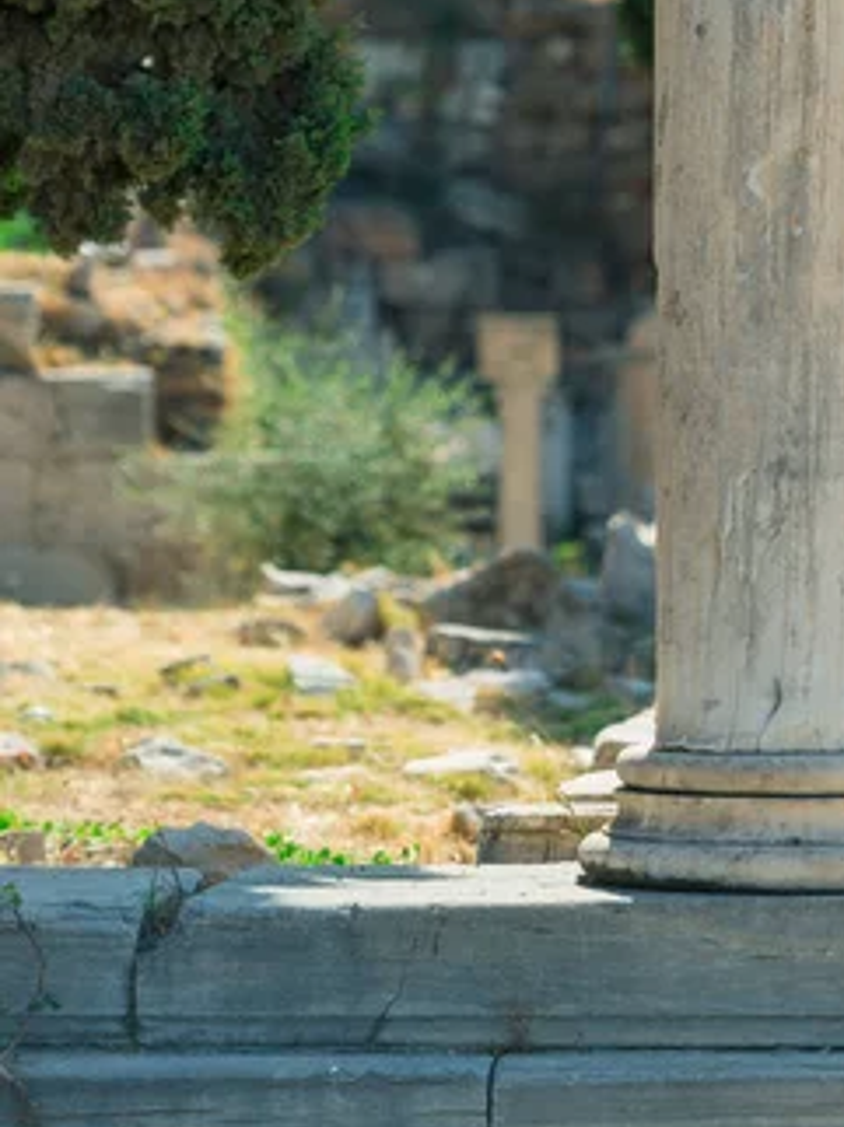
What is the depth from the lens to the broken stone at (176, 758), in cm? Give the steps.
Opposite edges: (127, 754), (224, 765)
Real span parallel to the image plane ≈ 31.6 cm
Span in pixels = √((224 − 127)² + (765 − 754)²) = 98 px
Focal length ≈ 3940 px
Distance from the camera = focal length × real span / span in pixels = 3940 × 31.6 / 98 = 1270.4 cm
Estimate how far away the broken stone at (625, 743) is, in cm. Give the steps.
Opposite edges: (590, 761), (654, 717)
Real span parallel to the image plane ≈ 20.8 cm
Span in pixels = √((654 − 590)² + (761 − 717)²) = 78 px
Distance from the camera = focal length × real span / span in pixels = 3940 × 20.8 / 78 = 1050.7 cm
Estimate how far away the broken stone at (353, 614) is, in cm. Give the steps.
Opposite edges: (353, 582), (353, 647)
Real span parallel to the image plane ≈ 27.0 cm
Span in pixels = 647 − 582 = 65 px
Distance from the camera = focal length × real span / span in pixels = 3940 × 27.0 / 65 = 1636.6 cm
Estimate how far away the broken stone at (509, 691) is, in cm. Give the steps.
Opposite edges: (457, 683), (548, 680)
Real span parallel to the image plane ≈ 35.1 cm
Span in pixels = √((548 − 457)² + (683 − 680)²) = 91 px
Distance from the camera = focal length × real span / span in pixels = 3940 × 35.1 / 91 = 1519.7 cm
